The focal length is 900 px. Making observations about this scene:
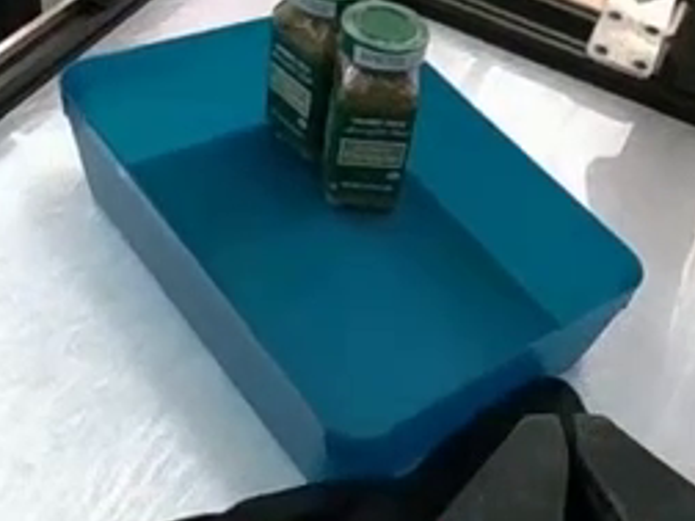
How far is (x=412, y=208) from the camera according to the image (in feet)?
1.721

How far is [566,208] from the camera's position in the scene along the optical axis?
449 millimetres

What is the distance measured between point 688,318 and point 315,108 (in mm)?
242

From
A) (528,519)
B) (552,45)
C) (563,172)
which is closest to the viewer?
(528,519)

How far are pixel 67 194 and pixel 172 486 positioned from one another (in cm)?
18.5

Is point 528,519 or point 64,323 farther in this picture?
point 64,323

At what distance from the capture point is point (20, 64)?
54.9cm

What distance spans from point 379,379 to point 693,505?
36.9 centimetres

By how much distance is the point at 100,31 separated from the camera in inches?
23.34

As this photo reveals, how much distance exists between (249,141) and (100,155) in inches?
4.71

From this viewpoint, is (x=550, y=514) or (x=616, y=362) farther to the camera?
(x=616, y=362)

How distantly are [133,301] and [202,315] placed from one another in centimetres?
5.2

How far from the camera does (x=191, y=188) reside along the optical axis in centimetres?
51.4

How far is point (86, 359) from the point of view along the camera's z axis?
43.0 cm

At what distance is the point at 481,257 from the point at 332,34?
0.145m

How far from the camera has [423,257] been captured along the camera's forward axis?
1.639ft

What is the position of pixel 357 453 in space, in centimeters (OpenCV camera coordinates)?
(0.5, 7.6, 35.0)

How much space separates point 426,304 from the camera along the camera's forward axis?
1.562 feet

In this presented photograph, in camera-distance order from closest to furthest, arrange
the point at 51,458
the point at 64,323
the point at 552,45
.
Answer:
the point at 51,458 < the point at 64,323 < the point at 552,45

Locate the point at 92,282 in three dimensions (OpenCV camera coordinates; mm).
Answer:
(-122, 12, 461)

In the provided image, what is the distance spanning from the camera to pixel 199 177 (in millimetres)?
521

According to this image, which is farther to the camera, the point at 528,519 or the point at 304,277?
the point at 304,277

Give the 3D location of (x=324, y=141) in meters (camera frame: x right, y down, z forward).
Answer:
(-0.011, -0.067, 0.524)
